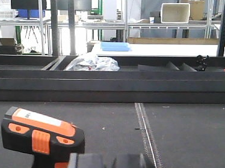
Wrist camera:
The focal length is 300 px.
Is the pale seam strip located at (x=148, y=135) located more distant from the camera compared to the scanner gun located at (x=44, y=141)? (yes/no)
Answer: Yes
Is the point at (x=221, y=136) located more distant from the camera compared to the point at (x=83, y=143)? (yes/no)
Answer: Yes
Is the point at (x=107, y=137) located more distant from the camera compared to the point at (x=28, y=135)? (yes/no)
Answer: Yes
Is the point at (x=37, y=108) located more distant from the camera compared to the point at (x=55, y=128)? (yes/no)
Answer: Yes
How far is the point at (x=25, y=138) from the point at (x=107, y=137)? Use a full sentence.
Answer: The distance separating the point at (x=25, y=138) and the point at (x=107, y=137) is roughly 0.396 m.
